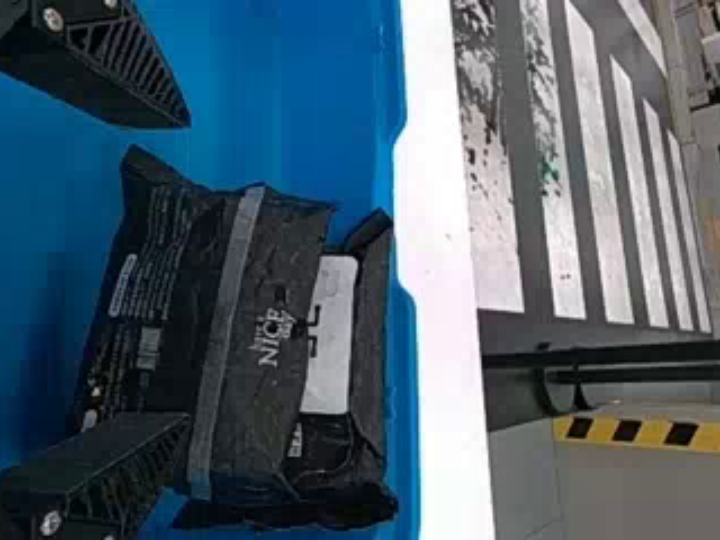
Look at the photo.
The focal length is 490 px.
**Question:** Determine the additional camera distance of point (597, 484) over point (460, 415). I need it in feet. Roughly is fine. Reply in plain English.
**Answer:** Measured from the camera, point (597, 484) sits behind point (460, 415) by 5 feet.

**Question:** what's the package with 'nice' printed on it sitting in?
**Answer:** a blue bin

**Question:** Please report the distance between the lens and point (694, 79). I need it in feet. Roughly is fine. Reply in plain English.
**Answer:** Point (694, 79) lies at roughly 20 feet from the camera.

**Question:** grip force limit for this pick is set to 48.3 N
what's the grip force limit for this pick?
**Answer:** the grip force limit is 48.3 N.

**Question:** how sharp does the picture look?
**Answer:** a bit soft and grainy

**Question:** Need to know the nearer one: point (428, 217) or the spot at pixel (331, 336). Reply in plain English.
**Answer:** The nearer to the camera, of point (428, 217) and the spot at pixel (331, 336), is the spot at pixel (331, 336).

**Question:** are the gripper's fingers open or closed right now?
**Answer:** open

